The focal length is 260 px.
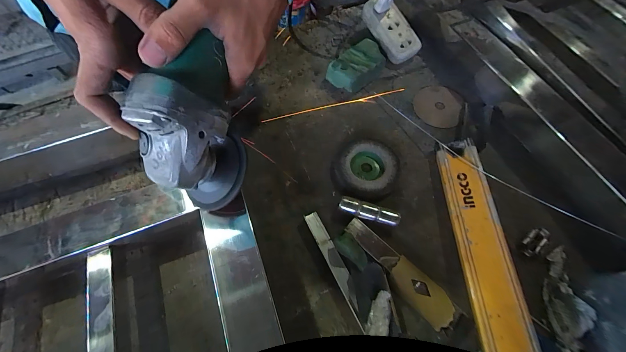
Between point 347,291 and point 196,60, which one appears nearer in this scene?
point 196,60

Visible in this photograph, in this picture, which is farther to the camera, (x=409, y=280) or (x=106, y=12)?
(x=409, y=280)

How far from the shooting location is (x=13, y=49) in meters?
1.787

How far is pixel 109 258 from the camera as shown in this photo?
28.3cm

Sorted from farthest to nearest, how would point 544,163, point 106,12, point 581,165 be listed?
point 544,163 → point 581,165 → point 106,12

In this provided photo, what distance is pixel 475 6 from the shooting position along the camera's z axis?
452 mm

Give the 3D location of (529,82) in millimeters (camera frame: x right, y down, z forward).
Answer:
(319, -138, 388)

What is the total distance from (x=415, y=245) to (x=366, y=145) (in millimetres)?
150

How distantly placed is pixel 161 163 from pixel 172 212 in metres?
0.085

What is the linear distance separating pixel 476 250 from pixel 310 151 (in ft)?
0.815

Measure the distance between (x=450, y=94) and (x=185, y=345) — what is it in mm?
513

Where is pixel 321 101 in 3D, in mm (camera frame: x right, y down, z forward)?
(15, -124, 442)

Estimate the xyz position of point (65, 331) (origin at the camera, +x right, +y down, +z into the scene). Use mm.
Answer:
(-287, 180, 305)

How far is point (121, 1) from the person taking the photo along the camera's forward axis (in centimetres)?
18.2

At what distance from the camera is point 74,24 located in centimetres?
18.3

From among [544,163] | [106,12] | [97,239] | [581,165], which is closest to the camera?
[106,12]

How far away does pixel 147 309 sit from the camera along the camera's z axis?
310 mm

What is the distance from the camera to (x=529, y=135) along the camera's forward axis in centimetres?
37.4

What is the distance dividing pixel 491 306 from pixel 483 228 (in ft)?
0.278

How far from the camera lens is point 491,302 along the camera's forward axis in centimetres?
27.8

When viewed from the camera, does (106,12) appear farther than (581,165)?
No

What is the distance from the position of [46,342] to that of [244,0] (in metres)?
0.421

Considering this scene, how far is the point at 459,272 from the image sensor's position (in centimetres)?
32.2
